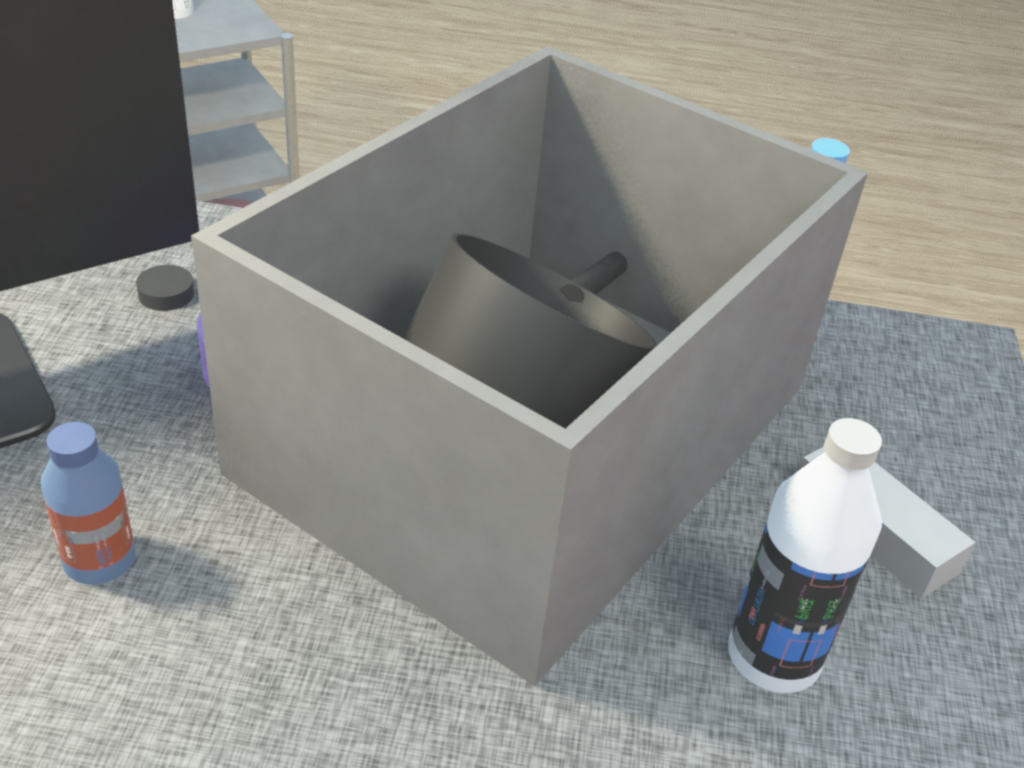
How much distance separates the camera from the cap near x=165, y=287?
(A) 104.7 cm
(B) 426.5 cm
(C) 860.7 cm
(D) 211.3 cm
A

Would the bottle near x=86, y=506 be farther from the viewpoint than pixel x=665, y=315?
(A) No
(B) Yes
A

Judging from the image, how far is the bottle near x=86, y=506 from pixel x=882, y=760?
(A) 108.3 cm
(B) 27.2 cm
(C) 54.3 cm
C

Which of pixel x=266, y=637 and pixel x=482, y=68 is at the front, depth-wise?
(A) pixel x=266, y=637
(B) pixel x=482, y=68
A

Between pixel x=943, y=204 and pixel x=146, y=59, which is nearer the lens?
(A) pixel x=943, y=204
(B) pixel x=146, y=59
B

